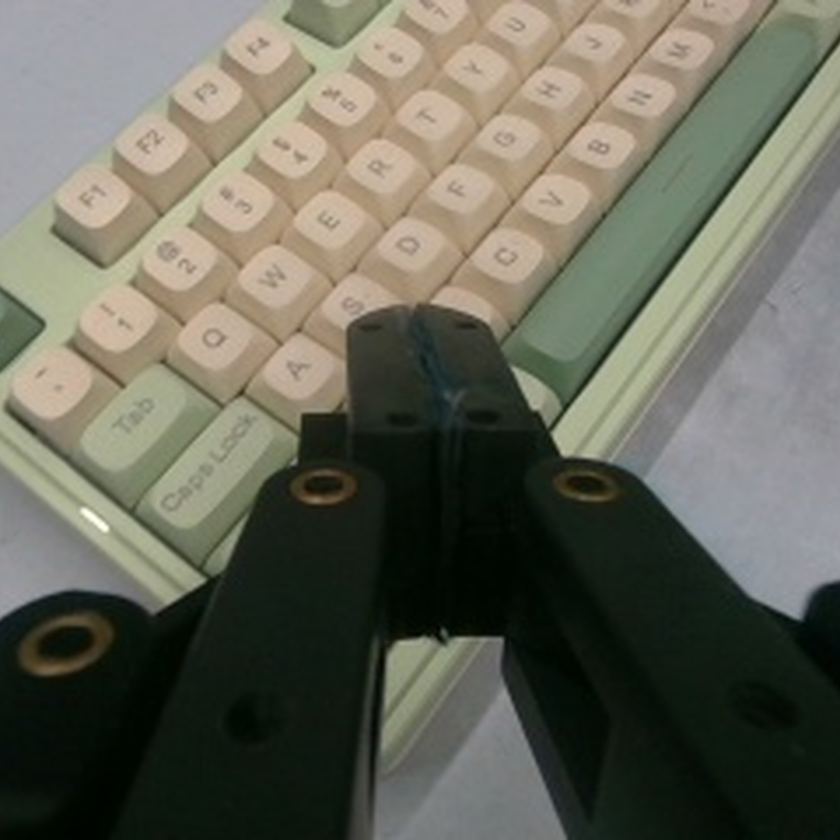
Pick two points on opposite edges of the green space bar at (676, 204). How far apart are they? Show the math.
True span ~ 1.7 cm
Endpoints: (639, 176), (700, 222)
Apparent span = sqrt((700 - 639)**2 + (222 - 176)**2) = 76 px
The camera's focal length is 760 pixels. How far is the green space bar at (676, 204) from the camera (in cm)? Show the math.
Distance = focal length * true span / apparent span = 760 * 1.7 / 76 = 17.0 cm
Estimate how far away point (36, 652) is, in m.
0.061
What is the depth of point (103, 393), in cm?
15.7
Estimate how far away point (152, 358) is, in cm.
16.2
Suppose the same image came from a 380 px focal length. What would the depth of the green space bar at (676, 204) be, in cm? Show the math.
Distance = focal length * true span / apparent span = 380 * 1.7 / 76 = 8.5 cm
